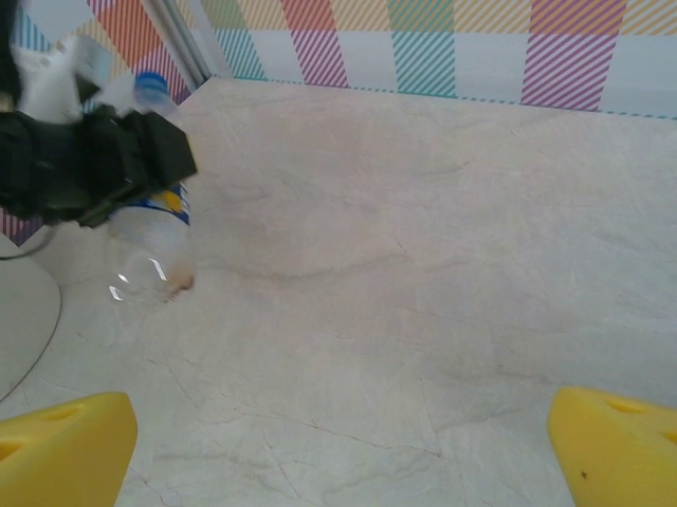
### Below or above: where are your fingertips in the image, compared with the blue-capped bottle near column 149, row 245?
below

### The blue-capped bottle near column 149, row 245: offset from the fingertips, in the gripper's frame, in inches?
5in to the left, 2in down, 8in forward

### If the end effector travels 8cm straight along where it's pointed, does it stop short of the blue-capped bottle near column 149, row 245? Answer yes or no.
yes

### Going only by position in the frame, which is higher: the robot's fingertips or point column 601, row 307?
point column 601, row 307

